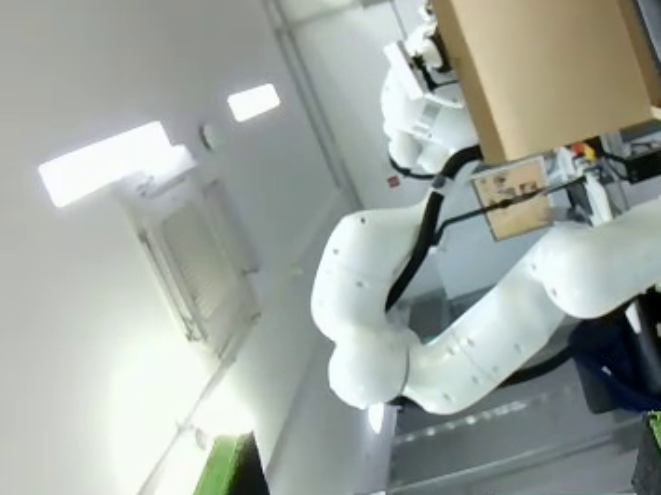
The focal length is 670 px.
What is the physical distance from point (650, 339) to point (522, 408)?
6.464 ft

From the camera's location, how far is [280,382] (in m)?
3.501

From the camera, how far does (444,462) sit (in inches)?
172.64

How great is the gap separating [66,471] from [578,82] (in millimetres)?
1906

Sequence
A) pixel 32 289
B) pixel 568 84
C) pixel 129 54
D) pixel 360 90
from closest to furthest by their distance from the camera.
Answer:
pixel 568 84 < pixel 32 289 < pixel 129 54 < pixel 360 90

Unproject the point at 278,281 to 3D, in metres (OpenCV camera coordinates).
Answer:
(-0.302, 0.197, 3.891)

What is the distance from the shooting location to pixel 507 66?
2.515ft

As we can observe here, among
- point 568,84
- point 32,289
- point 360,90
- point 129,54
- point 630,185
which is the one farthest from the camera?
point 360,90

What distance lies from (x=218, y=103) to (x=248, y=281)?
1.091 metres

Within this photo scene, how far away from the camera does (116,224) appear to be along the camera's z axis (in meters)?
2.642

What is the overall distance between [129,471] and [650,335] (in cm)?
226.4

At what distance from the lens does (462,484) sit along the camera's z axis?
13.412ft

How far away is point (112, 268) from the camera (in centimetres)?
253.9

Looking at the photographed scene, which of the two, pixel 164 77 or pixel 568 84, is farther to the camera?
pixel 164 77

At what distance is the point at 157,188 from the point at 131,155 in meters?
0.197

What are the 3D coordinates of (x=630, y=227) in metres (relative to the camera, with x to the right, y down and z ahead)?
(0.393, -0.028, 0.832)

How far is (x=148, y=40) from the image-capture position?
3.298m

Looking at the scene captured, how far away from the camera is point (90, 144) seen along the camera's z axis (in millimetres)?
2627

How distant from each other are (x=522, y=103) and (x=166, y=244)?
235.7 centimetres

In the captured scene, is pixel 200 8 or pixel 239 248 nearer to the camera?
pixel 239 248

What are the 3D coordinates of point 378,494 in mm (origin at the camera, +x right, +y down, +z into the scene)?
(284, 1560, 4089)

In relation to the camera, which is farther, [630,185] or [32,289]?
[630,185]

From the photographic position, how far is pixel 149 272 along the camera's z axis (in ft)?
9.048
